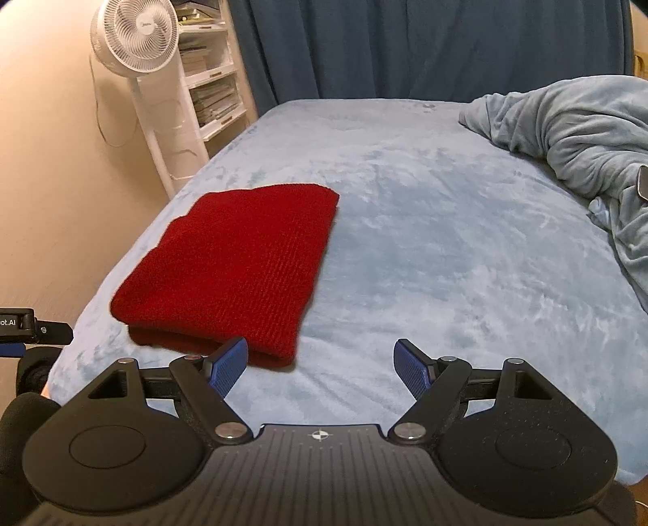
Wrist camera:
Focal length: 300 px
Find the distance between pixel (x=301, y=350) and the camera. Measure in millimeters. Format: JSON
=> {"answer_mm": 352}
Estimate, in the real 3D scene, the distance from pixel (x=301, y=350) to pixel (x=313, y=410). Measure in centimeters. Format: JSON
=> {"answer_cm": 7.9}
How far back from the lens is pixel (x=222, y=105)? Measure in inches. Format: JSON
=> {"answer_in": 47.1}
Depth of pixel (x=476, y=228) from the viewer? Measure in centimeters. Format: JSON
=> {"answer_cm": 48.6}
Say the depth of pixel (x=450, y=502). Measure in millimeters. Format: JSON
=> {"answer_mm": 35}
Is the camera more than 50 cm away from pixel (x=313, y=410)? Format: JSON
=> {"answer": false}
